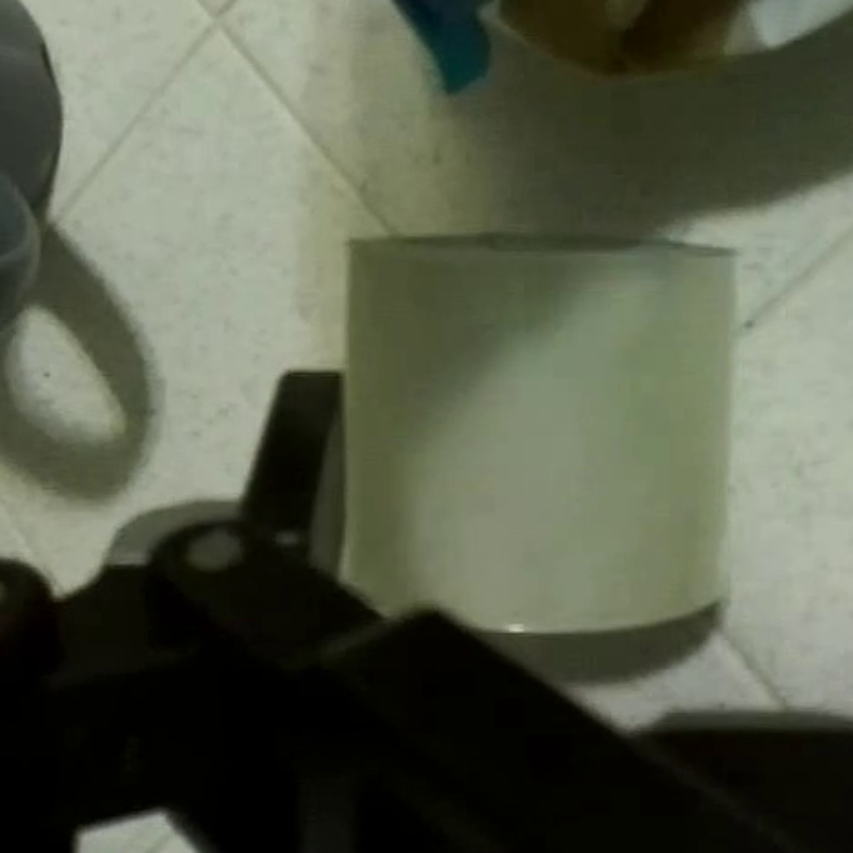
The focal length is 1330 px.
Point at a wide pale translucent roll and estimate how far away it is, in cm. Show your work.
Position in the image: (537, 346)
Opposite edges: (532, 629), (543, 240)
Apparent size = sqrt((543 - 532)**2 + (629 - 240)**2) = 389 px
Actual size ~ 5.5 cm
Depth = focal length * actual size / apparent size = 1330 * 5.5 / 389 = 18.8 cm
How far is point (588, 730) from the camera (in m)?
0.09
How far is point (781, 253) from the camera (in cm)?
21.3
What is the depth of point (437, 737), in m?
0.09
